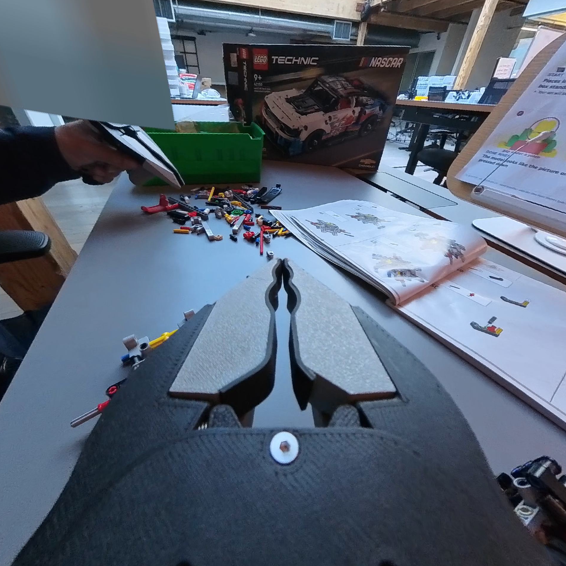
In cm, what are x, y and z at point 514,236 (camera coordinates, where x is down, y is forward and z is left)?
(-7.6, 39.5, -38.3)

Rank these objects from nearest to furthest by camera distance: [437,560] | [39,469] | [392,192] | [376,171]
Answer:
1. [437,560]
2. [39,469]
3. [392,192]
4. [376,171]

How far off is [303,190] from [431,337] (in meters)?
0.419

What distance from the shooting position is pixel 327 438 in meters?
0.051

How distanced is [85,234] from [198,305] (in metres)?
2.004

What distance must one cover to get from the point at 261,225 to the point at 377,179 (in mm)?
421

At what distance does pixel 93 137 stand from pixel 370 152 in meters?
0.642

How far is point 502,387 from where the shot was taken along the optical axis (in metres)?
0.192

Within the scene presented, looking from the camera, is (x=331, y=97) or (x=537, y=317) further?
(x=331, y=97)

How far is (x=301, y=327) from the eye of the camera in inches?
3.38

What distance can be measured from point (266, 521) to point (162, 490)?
0.020 metres

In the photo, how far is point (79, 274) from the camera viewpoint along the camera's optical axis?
28.4 cm

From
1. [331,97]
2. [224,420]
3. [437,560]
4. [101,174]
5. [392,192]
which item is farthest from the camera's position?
[331,97]

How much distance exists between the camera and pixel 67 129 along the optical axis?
348 mm

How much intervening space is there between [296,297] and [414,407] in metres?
0.057

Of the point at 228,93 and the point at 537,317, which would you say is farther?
the point at 228,93

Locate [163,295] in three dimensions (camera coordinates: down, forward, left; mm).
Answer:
(14, 262, 130)

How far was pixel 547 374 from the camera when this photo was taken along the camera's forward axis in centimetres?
19.6

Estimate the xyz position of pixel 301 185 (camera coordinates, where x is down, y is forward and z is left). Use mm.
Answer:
(-235, 577, -45)

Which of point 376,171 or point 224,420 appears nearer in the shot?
point 224,420

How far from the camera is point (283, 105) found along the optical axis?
666 mm

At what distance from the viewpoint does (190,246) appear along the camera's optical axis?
343 mm

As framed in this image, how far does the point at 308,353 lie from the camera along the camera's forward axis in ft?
0.248
